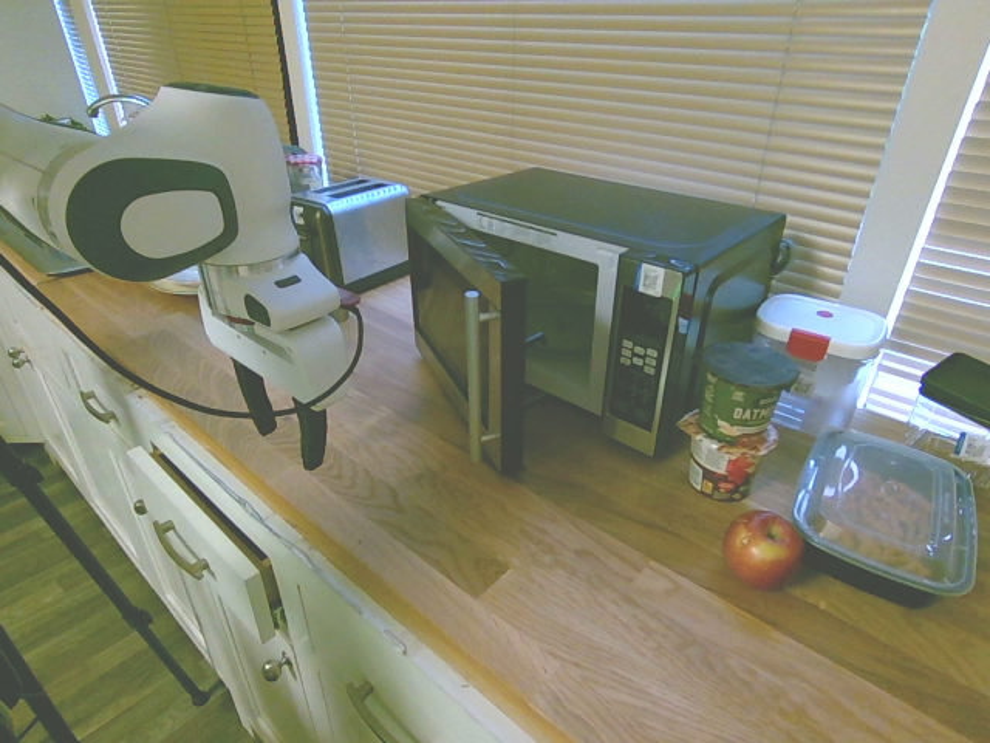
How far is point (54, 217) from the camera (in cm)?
41.4
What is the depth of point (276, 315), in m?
0.485
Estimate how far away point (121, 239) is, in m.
0.407
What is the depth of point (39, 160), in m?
0.433
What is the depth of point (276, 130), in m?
0.485
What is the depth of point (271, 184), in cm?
48.7
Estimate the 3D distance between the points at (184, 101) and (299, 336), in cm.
18.6
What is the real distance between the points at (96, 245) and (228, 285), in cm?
10.8
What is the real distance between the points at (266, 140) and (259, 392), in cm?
26.9
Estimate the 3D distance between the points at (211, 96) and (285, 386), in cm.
23.8
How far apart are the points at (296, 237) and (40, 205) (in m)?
0.178
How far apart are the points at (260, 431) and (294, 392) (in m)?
0.143
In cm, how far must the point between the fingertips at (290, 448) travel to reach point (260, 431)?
4.1
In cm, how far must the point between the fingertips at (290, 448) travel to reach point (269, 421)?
4.2
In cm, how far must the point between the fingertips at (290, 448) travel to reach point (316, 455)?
5.3
